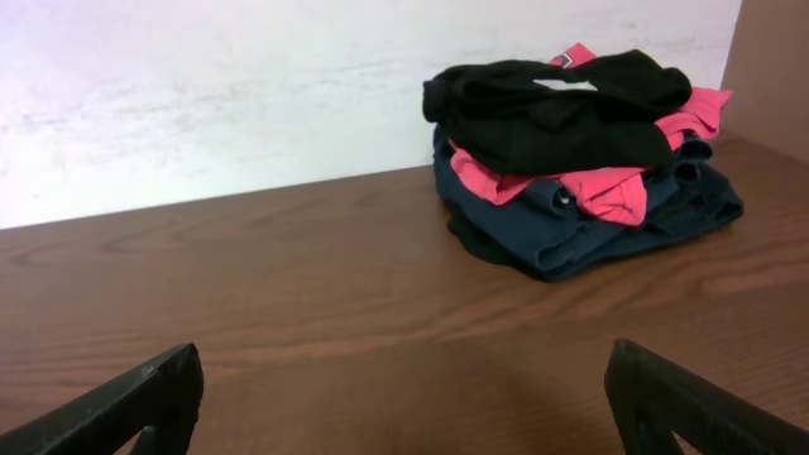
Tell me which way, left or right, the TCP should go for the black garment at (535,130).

right

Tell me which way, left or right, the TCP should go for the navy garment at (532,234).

right

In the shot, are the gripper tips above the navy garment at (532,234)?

no

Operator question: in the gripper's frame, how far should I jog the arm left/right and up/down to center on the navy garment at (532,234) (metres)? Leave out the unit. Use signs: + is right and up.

0.110, -0.080

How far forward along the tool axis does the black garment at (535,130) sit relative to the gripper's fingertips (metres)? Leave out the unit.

0.270

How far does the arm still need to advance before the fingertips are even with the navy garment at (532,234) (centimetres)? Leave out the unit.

24.2

